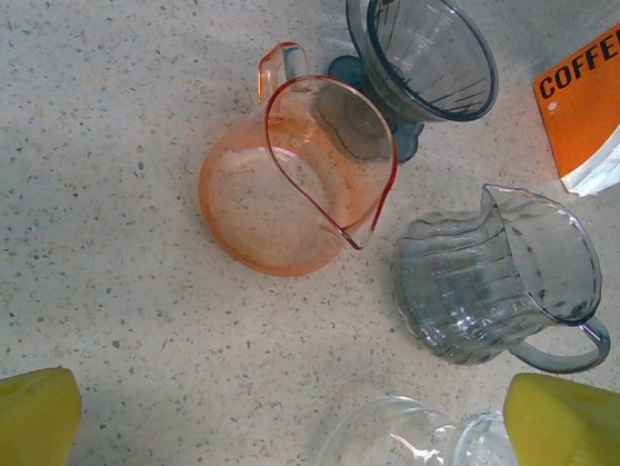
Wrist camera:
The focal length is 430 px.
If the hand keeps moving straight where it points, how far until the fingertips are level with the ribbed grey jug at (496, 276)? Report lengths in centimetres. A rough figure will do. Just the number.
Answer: 13
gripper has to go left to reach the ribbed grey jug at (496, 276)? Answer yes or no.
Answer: No.
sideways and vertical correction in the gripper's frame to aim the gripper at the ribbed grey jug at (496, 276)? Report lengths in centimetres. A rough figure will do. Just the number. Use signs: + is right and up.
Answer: [11, -5]
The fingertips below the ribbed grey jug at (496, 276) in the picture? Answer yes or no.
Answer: Yes.
